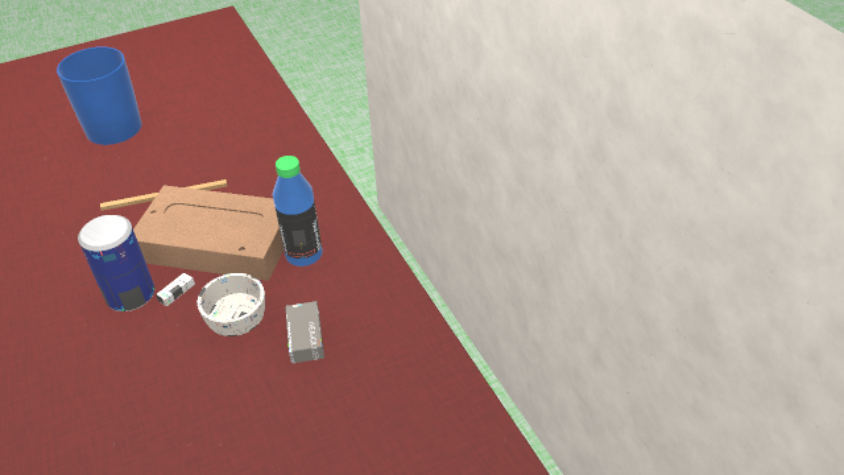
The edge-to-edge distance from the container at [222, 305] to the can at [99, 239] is 80 millimeters.
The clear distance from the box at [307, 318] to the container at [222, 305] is 28 millimeters.
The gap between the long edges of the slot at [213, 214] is 31 millimeters.
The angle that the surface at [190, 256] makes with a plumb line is 0 deg.
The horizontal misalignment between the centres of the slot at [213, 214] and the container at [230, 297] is 159 millimeters.
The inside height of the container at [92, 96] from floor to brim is 124 millimeters.
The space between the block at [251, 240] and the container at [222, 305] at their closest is 24 millimeters.
